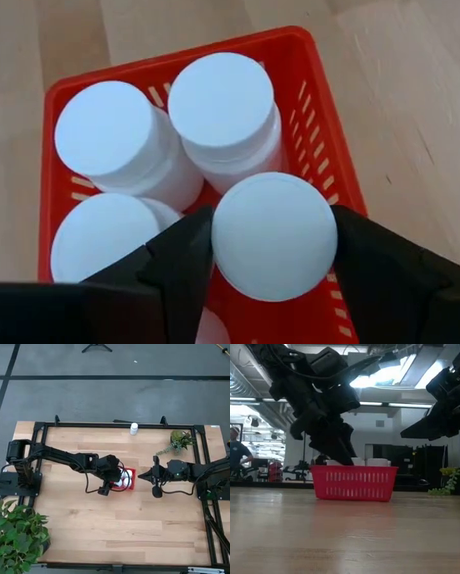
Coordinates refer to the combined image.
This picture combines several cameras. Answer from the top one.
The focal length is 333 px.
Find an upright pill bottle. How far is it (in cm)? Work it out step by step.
Position in the image: (272, 236)
Opposite edges: (274, 173), (274, 301)
Size in pixels = 301 - 173 = 128 px
True size ≈ 3.4 cm
Depth = focal length · true size / size in pixels = 333 · 3.4 / 128 = 8.8 cm
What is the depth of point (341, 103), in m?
0.185
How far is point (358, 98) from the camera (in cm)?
18.4
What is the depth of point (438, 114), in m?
0.176
